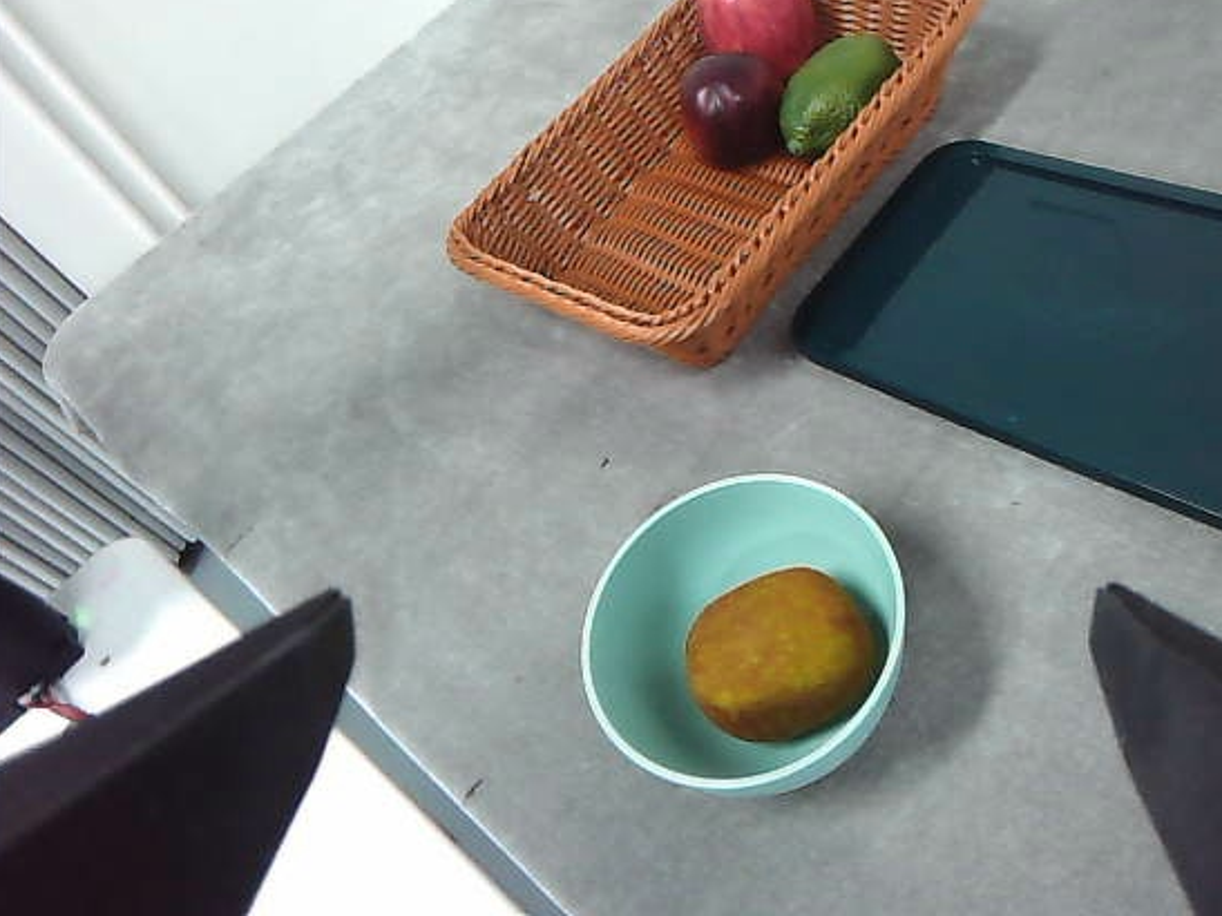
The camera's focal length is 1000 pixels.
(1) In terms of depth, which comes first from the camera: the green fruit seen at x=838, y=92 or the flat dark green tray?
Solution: The flat dark green tray.
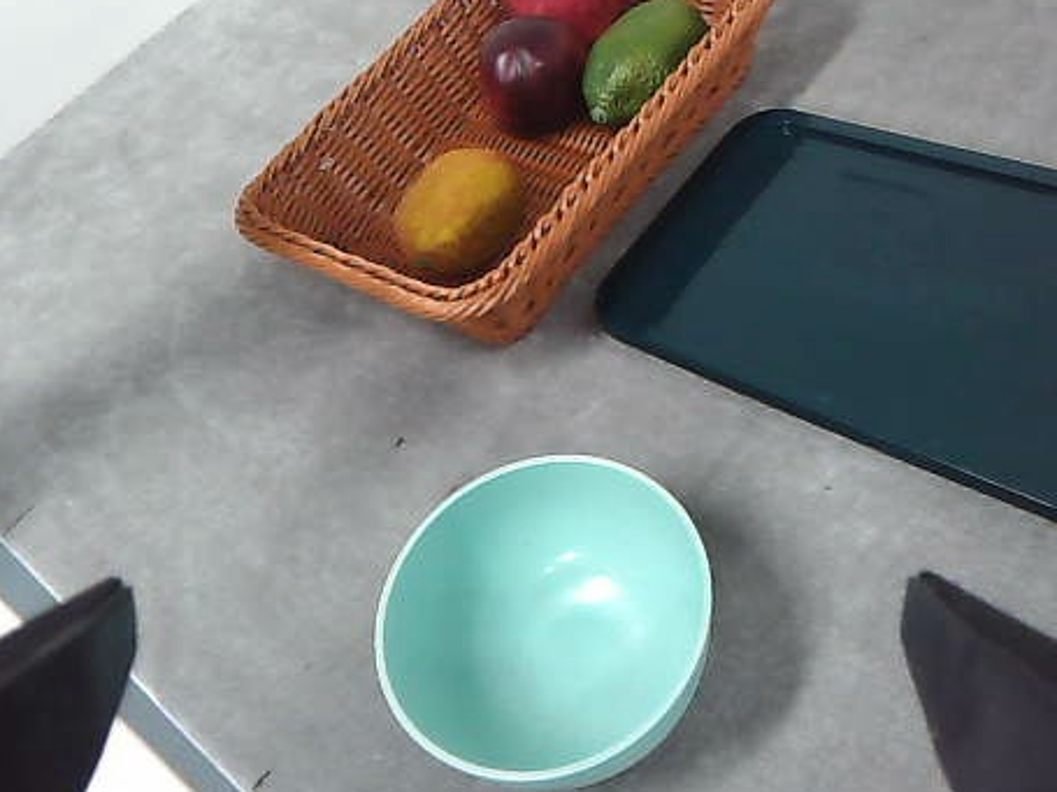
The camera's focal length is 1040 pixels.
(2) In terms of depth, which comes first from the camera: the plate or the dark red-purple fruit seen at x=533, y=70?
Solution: The plate.
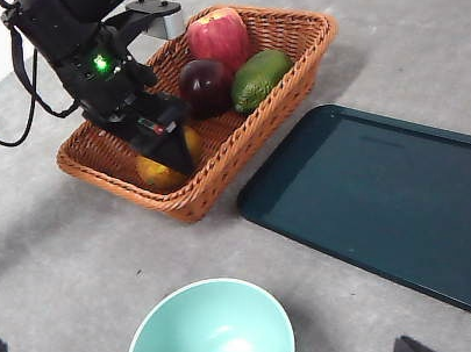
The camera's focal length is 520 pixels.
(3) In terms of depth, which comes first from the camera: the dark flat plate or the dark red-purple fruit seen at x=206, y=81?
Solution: The dark flat plate.
